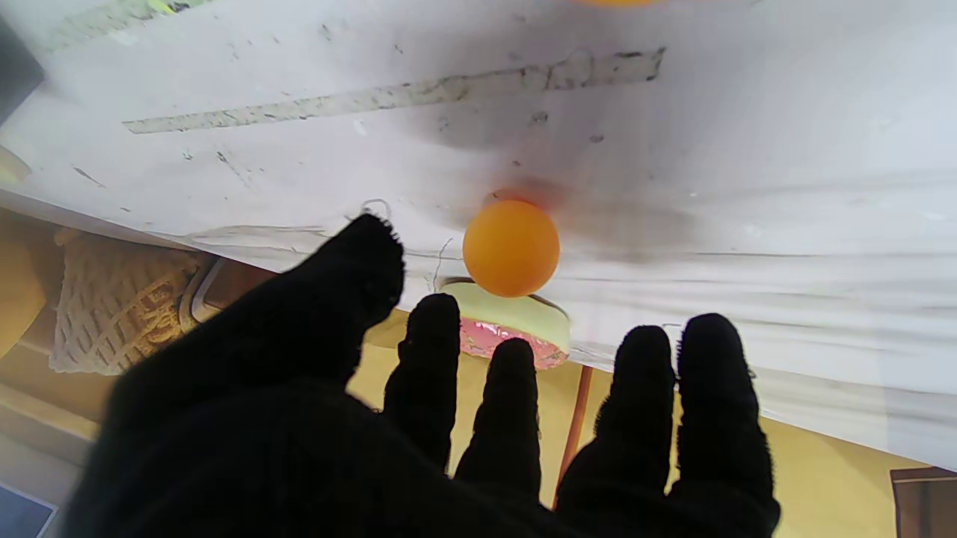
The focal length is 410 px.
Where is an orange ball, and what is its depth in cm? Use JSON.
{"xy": [510, 245], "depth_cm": 15.6}
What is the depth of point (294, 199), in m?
0.235
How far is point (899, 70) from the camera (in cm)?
8.6
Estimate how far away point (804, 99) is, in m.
0.098
